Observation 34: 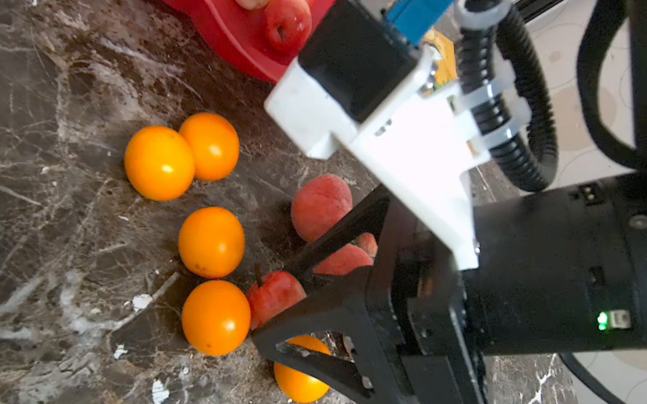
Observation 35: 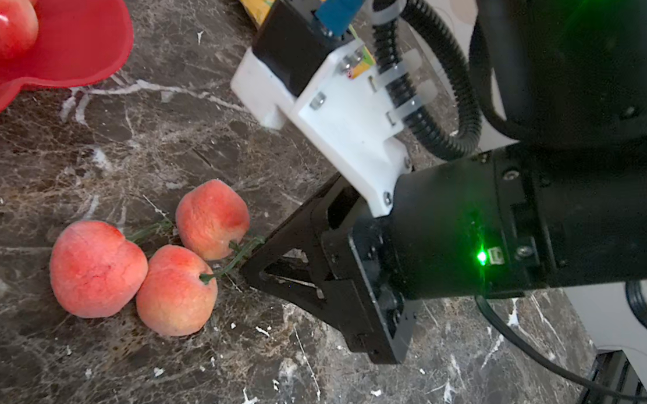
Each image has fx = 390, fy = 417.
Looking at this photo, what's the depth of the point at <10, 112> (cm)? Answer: 19.5
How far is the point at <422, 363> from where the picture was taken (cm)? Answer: 32.1
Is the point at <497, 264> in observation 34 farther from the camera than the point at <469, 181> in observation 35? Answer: nope
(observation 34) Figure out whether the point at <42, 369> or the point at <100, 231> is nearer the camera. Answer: point at <42, 369>
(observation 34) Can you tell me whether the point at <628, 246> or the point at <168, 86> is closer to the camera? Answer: point at <628, 246>
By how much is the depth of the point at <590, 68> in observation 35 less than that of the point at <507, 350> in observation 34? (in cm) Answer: 3.1
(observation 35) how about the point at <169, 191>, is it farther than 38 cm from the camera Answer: nope
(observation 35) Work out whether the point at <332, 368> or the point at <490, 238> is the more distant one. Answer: point at <332, 368>
